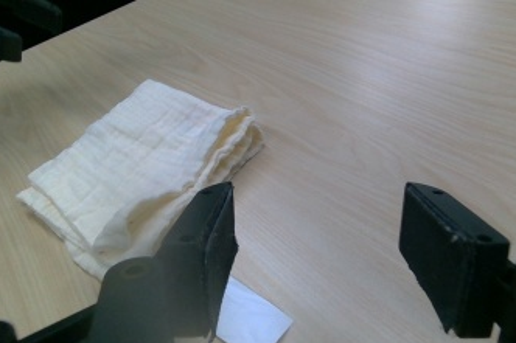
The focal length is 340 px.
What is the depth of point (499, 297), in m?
0.07
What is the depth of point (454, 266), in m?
0.07
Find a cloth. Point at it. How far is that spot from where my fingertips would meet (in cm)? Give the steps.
Where the fingertips would meet: at (315, 205), depth ≈ 11.2 cm
Cloth: at (146, 165), depth ≈ 24.8 cm
Ahead = object depth - fingertip depth = 24.8 - 11.2 = 13.6 cm
Right of the fingertips ≈ -11.3 cm
Down from the fingertips ≈ -2.2 cm
Distance = √(ahead² + right² + down²) = √(13.6² + (-11.3)² + (-2.2)²) = 17.8 cm
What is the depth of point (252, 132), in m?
0.25
